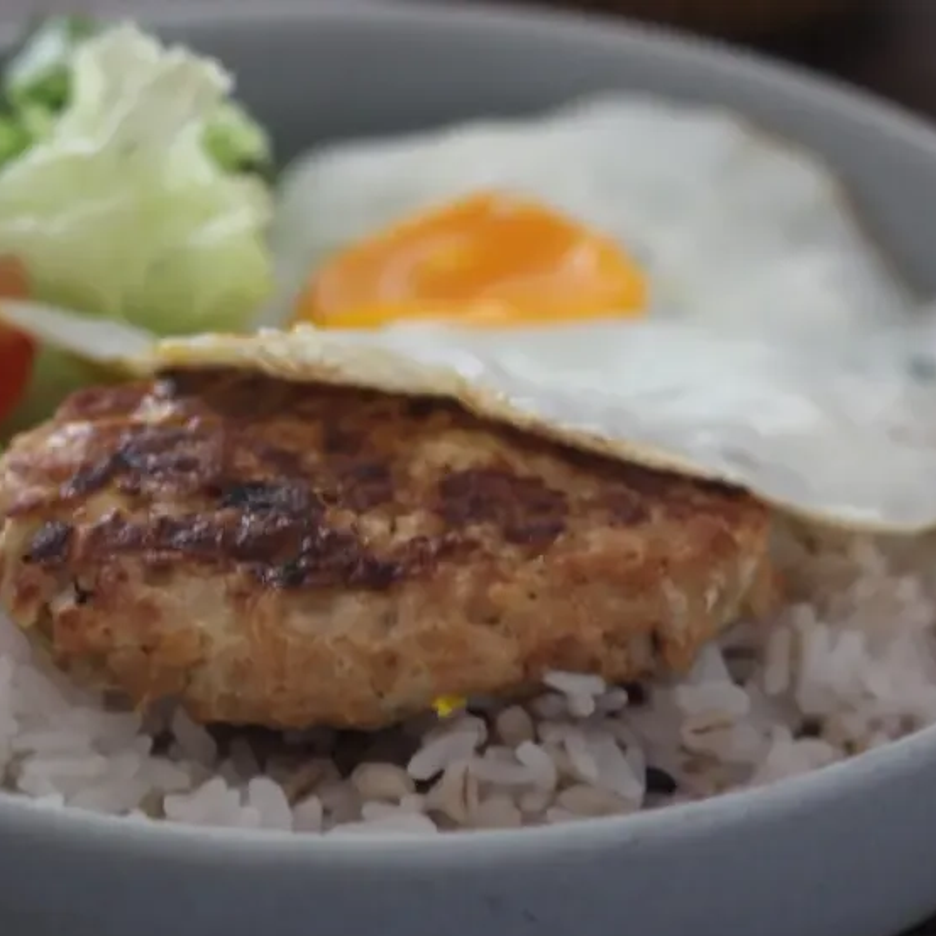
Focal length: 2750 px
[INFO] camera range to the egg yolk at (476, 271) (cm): 36.6
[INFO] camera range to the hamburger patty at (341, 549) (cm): 29.3
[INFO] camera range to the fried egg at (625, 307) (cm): 36.0
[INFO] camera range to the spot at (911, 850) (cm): 27.9
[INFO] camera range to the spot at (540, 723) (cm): 30.1
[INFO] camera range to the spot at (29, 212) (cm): 35.0
